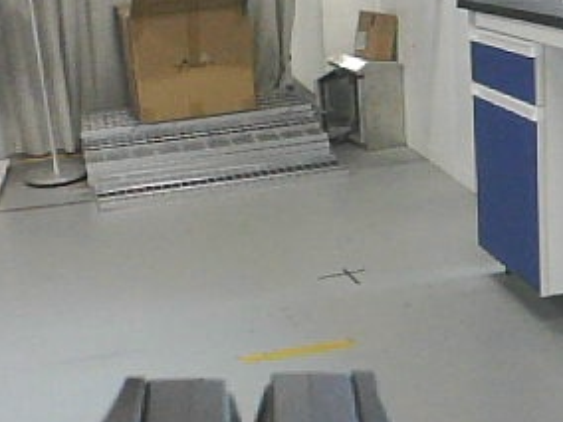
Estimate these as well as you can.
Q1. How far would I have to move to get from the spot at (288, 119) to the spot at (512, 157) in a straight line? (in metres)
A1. ~1.76 metres

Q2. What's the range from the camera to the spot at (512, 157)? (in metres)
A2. ~2.40 metres

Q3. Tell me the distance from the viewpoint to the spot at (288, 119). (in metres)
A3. ~4.05 metres

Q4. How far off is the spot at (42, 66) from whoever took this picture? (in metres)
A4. ~4.31 metres

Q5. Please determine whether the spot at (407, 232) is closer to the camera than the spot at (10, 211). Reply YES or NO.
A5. YES

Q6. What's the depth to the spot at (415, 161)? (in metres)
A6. ~3.92 metres

